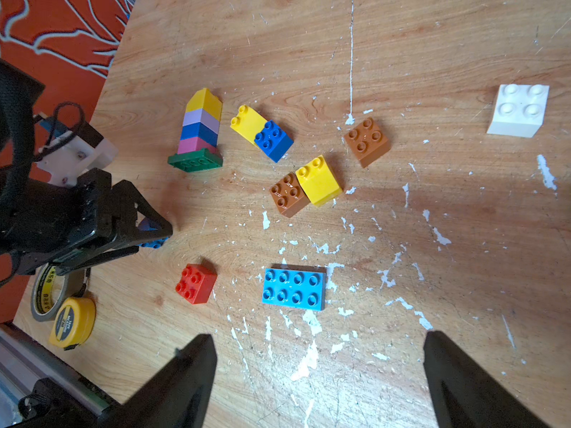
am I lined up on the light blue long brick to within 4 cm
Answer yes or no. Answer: no
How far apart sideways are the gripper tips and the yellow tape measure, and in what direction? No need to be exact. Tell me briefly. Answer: 34 cm to the left, roughly.
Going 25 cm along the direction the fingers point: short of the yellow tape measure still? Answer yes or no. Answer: no
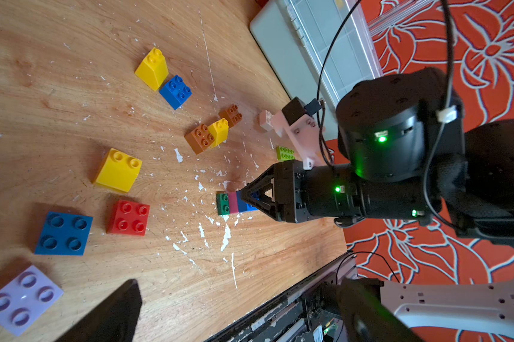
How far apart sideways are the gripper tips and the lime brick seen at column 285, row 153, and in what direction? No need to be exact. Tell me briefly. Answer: 12 cm to the right, roughly.
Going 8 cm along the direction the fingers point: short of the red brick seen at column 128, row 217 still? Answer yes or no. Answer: yes
